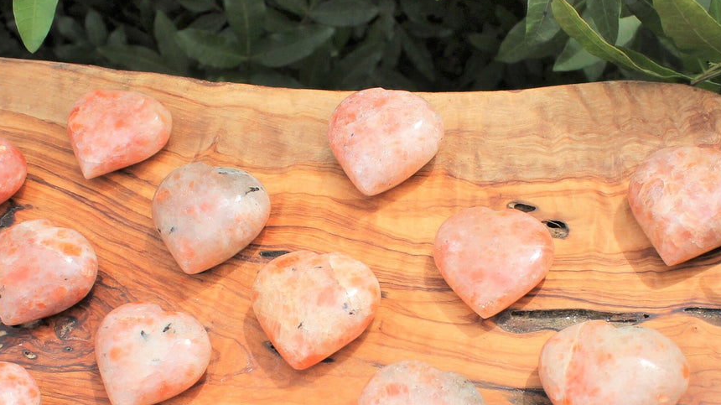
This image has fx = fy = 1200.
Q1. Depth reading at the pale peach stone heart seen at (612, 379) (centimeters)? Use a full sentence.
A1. The pale peach stone heart seen at (612, 379) sits 39.7 cm from the camera.

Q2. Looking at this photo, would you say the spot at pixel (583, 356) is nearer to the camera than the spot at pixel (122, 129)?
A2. yes

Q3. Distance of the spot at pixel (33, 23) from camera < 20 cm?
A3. no

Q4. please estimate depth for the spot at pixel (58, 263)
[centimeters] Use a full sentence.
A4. Relative to the camera, the spot at pixel (58, 263) sits at a depth of 45.2 cm.

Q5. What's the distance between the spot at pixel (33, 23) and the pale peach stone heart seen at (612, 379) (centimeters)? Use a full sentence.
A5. A string stretched from the spot at pixel (33, 23) to the pale peach stone heart seen at (612, 379) would measure 24.5 cm.

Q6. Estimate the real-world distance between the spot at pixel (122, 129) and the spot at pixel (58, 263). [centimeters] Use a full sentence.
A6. A straight line from the spot at pixel (122, 129) to the spot at pixel (58, 263) would be 6.3 cm long.

